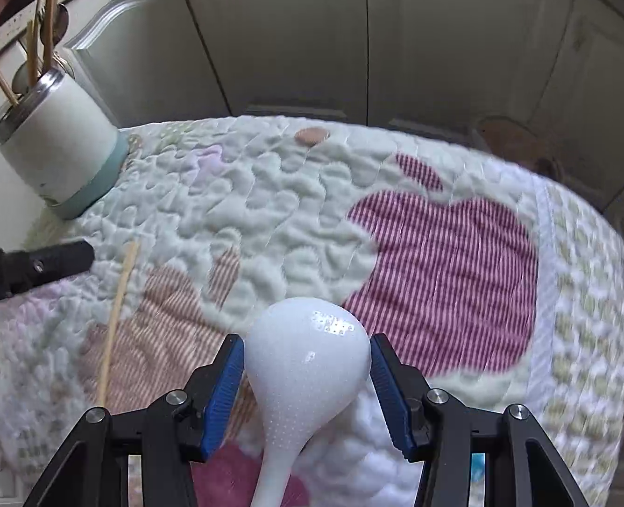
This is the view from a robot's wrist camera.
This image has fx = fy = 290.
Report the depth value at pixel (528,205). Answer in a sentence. Judging by eye, pixel (528,205) is 15.9 cm from the camera.
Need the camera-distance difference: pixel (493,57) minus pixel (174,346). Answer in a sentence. Taking pixel (174,346) as the reference, pixel (493,57) is farther away by 31.1 cm.
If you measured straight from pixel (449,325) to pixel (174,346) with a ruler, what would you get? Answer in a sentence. distance from pixel (449,325) to pixel (174,346) is roughly 15.0 cm
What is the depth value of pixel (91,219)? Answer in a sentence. The z-distance from the camera to pixel (91,219) is 19.8 cm.
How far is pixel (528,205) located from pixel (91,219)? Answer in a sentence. In the real scene, pixel (528,205) and pixel (91,219) are separated by 34.7 cm, point to point.
